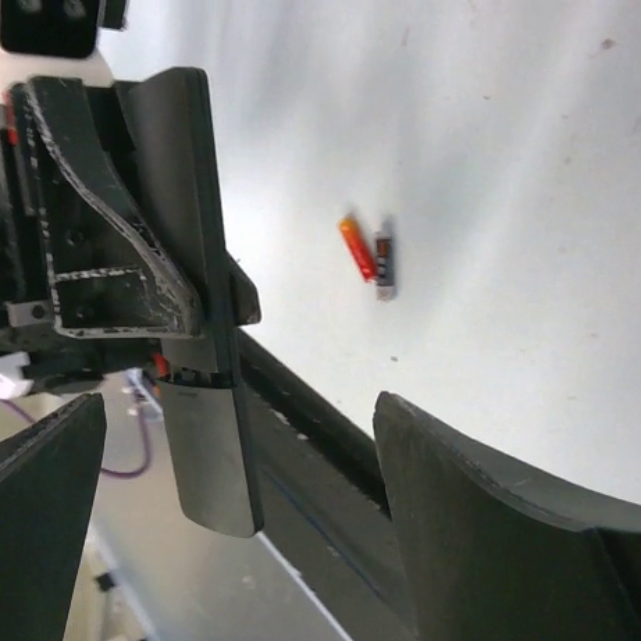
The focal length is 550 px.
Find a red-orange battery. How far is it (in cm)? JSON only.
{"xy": [351, 230], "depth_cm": 34.1}
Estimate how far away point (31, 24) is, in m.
0.217
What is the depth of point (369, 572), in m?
0.387
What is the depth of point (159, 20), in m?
0.486
